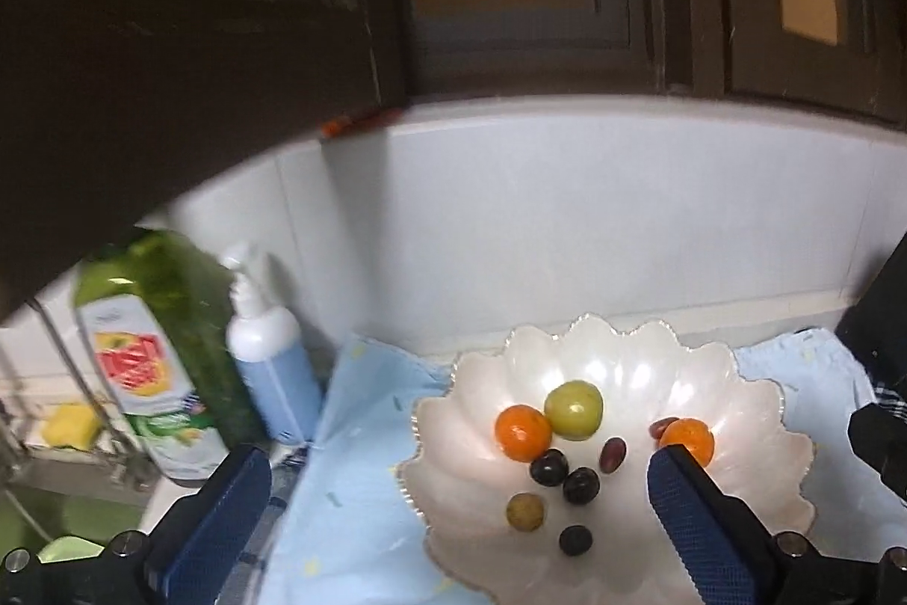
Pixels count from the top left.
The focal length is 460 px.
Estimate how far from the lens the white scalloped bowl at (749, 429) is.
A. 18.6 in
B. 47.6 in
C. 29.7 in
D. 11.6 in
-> D.
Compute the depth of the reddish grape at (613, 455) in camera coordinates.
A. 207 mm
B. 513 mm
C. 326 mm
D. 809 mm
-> C.
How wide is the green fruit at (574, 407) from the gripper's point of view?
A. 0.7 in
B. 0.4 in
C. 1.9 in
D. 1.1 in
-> C.
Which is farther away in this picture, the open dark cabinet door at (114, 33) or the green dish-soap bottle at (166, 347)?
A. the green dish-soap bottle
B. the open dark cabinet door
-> A.
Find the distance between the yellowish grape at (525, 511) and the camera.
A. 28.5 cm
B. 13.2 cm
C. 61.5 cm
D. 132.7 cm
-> A.
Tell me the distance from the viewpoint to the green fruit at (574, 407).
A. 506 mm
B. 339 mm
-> B.
